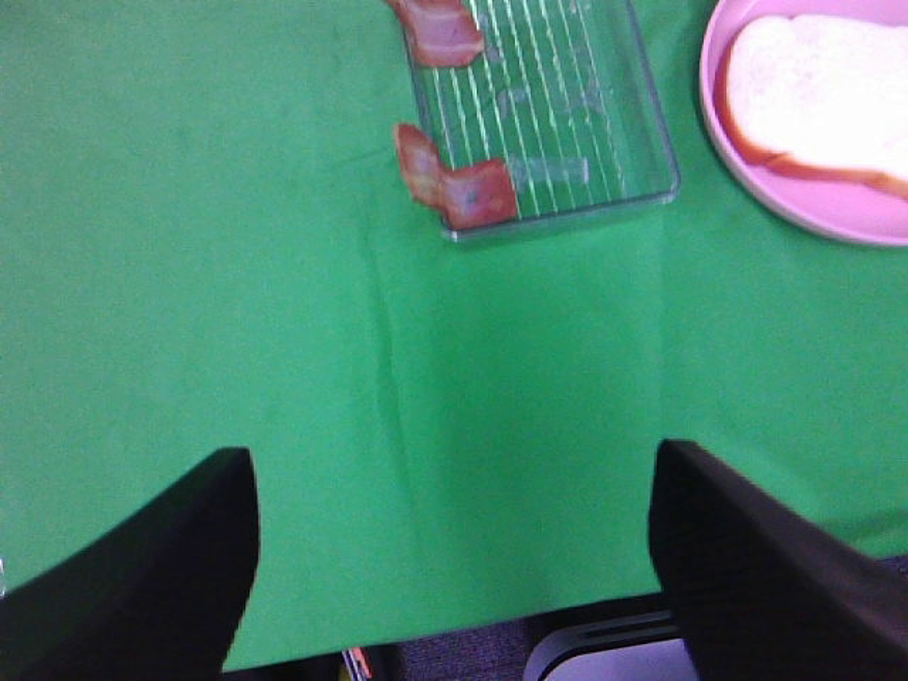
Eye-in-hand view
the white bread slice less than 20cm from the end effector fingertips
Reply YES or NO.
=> NO
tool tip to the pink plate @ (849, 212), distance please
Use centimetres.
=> Close to 38.5cm.
